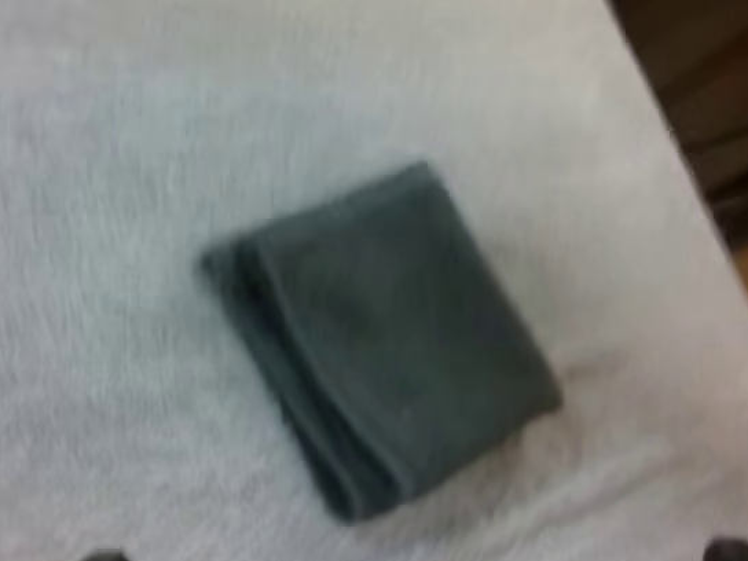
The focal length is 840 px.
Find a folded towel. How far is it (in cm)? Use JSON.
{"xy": [382, 336], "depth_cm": 38.1}
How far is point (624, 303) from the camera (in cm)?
52.0
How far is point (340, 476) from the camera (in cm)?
34.8
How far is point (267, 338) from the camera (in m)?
0.35
